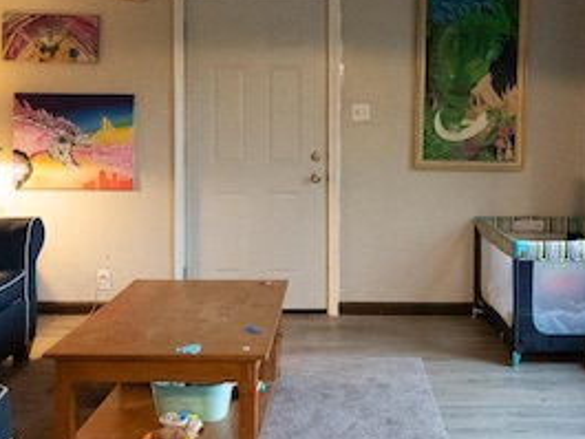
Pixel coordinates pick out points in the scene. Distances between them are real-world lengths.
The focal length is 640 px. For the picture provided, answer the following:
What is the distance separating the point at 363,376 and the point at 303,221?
1.17 metres

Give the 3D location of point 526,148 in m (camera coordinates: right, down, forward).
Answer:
(1.44, -0.44, 3.78)

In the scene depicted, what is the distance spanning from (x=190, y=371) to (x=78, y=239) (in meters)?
2.17

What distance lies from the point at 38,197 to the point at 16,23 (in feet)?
3.48

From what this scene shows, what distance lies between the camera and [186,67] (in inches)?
152

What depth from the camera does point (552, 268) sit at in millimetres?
3134

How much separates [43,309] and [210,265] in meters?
1.05

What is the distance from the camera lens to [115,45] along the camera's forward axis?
3.86 metres

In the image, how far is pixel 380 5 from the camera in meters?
3.70

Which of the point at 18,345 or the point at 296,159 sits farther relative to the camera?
the point at 296,159

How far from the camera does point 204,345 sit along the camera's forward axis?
2.23 m

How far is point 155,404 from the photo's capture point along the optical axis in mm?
2503

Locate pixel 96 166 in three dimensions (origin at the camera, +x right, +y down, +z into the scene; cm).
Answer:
(-117, -35, 397)

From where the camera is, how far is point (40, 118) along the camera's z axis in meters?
3.93

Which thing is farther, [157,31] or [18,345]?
[157,31]

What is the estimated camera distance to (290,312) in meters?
4.09

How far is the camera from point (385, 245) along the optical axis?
398 centimetres

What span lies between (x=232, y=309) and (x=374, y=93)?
178 centimetres

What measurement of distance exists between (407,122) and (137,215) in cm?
174

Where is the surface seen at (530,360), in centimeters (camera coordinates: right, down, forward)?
(120, 69, 324)
